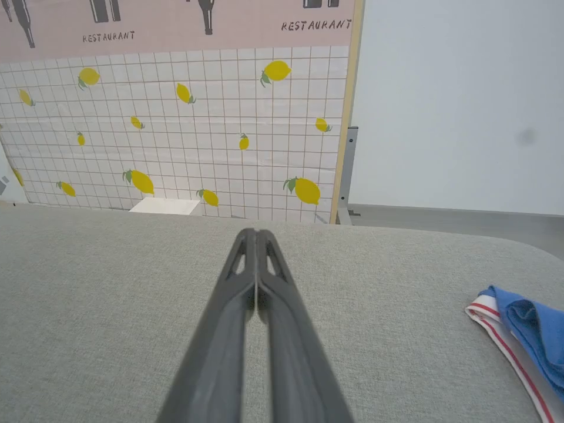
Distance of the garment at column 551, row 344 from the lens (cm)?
23.9 cm
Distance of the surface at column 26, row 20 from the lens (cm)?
76.7 cm
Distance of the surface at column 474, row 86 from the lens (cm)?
93.2 cm
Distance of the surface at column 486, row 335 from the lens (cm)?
28.5 cm
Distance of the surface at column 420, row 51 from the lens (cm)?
90.1 cm
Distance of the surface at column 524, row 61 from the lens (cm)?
89.1 cm
